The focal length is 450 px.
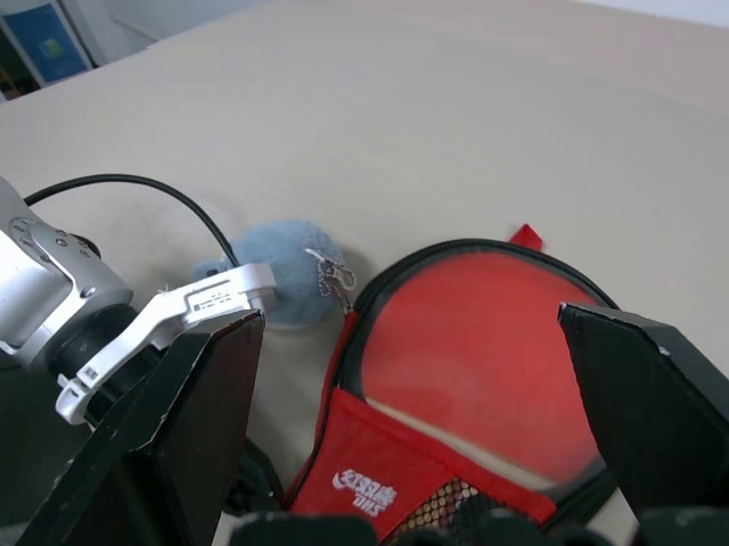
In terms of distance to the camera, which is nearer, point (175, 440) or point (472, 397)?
point (175, 440)

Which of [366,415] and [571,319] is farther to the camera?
[366,415]

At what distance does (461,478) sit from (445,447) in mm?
16

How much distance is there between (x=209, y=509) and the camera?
7.0cm

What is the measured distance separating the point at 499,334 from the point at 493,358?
0.056 feet

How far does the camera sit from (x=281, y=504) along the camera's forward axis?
22.4 centimetres

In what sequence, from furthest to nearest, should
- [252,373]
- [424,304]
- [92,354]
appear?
[424,304] > [92,354] > [252,373]

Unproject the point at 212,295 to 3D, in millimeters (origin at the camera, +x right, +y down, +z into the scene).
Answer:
(-65, 10, 200)

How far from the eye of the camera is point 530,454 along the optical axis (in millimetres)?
230

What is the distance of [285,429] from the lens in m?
0.261

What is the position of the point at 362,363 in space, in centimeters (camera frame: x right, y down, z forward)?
(0.2, 5.4, 26.9)

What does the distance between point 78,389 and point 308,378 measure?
125mm

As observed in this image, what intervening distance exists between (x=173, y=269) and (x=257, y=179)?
4.66 inches

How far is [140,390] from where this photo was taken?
0.069 metres

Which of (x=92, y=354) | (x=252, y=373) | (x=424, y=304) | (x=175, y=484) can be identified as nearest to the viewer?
(x=175, y=484)

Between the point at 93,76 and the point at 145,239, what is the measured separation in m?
0.366

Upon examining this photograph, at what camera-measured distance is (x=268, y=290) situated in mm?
210

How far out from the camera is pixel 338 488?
0.221m

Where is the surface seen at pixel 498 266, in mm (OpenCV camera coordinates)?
(94, -4, 306)

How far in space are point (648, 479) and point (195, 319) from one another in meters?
0.174

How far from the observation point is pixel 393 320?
286 mm

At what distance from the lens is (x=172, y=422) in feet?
0.203

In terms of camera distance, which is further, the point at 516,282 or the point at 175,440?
the point at 516,282
